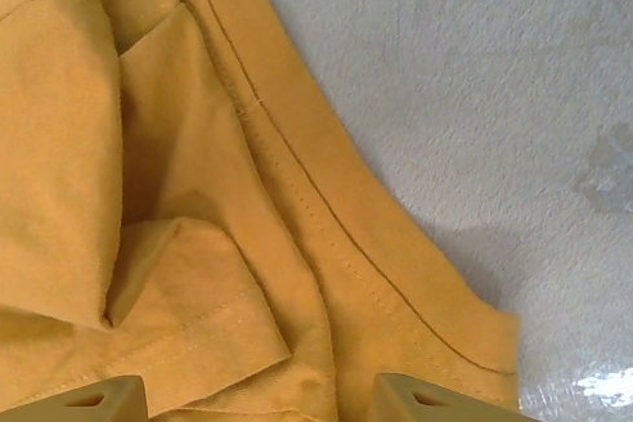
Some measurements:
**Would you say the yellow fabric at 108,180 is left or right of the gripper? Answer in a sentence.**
In this image, the yellow fabric at 108,180 sits on the gripper's left.

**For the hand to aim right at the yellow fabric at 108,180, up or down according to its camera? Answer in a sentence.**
To point right at the yellow fabric at 108,180, the image-frame shift for the gripper is up.

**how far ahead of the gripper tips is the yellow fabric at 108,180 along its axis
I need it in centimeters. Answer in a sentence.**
Along where the gripper points, the separation between its tips and the yellow fabric at 108,180 is 6.2 cm.

